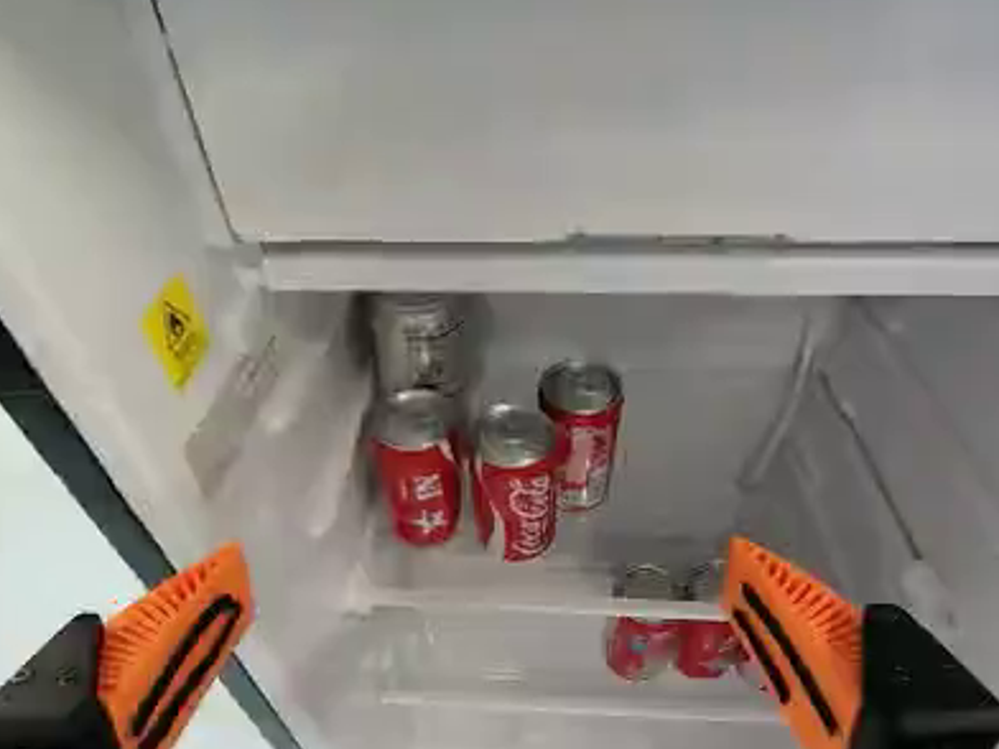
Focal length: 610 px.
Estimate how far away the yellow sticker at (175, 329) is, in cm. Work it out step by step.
Real size ~ 3.1 cm
Opposite edges: (158, 293), (195, 368)
Size in the image = sqrt((195 - 158)**2 + (368 - 293)**2) = 84 px
Depth = focal length * real size / size in the image = 610 * 3.1 / 84 = 22.5 cm
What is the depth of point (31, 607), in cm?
83.9
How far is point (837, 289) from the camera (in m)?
0.242
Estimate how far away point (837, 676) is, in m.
0.124
